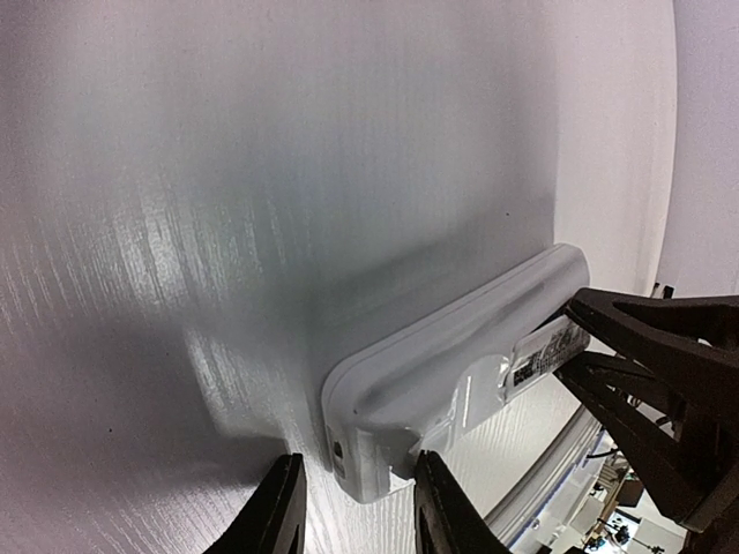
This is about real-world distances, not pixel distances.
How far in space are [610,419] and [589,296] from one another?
4.5 cm

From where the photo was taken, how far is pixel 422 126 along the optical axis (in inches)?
3.66

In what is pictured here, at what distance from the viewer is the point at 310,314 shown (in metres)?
0.086

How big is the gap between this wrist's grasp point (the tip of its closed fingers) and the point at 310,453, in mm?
14

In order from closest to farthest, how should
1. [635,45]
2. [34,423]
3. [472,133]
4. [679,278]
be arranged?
[34,423], [472,133], [635,45], [679,278]

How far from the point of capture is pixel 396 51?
8.2 centimetres

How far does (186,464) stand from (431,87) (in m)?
0.107

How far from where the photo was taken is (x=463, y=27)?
0.093m

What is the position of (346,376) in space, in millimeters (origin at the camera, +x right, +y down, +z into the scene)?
(-3, 25, 91)

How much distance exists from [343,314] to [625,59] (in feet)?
0.851

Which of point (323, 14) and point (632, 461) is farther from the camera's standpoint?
point (632, 461)

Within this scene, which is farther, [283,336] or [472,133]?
[472,133]

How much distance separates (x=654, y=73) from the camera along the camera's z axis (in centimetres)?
26.7

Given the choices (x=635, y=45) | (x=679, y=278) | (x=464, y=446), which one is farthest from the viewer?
(x=679, y=278)

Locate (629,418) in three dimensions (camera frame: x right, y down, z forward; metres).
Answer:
(0.092, 0.051, 0.106)

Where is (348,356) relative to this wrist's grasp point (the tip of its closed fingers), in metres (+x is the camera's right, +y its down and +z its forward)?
(-0.002, -0.031, 0.004)

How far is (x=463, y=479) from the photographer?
17.2 centimetres

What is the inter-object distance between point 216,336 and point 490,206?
0.091m

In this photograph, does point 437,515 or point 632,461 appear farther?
point 632,461

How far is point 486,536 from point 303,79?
0.095m

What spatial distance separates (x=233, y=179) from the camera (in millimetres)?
67

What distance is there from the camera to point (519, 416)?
0.650ft

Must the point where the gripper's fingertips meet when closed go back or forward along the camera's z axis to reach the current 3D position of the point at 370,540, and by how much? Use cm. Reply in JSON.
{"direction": "forward", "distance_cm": 4.1}

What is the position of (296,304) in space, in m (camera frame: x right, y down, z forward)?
(-0.013, 0.007, 0.083)

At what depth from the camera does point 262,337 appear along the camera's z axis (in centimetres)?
8.0

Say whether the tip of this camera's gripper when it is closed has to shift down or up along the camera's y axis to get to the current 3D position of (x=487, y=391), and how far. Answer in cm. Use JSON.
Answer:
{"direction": "up", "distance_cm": 1.8}

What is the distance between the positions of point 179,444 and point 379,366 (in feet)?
0.161
